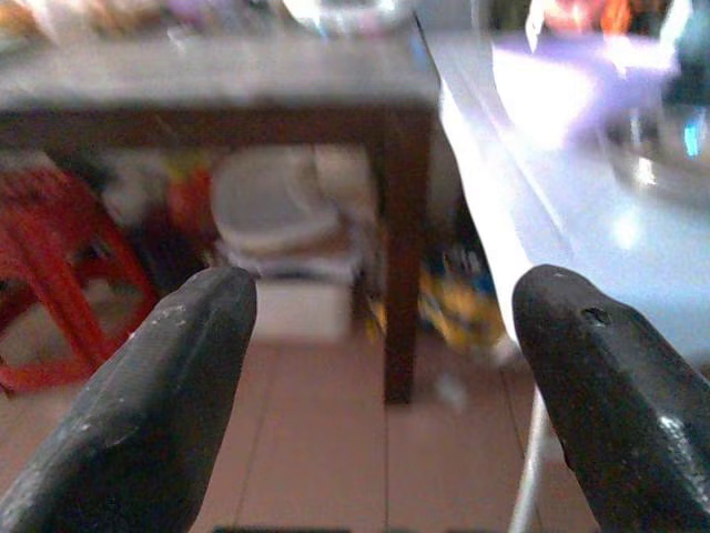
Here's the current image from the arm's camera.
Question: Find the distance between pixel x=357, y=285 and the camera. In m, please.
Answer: Maybe 0.991 metres.

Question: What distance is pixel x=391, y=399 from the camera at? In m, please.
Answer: The depth is 0.930 metres.

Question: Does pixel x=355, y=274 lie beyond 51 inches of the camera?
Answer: no

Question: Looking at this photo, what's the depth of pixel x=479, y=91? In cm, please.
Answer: Pixel x=479, y=91 sits about 53.3 centimetres away.

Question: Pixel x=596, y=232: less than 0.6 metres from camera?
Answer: yes

